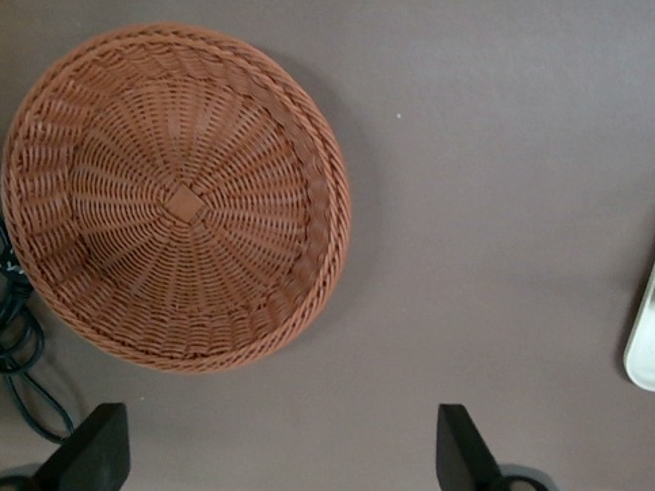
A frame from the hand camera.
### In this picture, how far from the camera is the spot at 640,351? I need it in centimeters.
Looks like 50.1 centimeters.

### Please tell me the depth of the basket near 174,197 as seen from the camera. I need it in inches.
18.4 inches from the camera.

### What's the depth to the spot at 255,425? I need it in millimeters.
That's 551 millimeters.

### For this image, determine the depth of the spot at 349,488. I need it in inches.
22.4 inches from the camera.

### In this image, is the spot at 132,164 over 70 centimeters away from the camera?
no

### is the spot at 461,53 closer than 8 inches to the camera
no

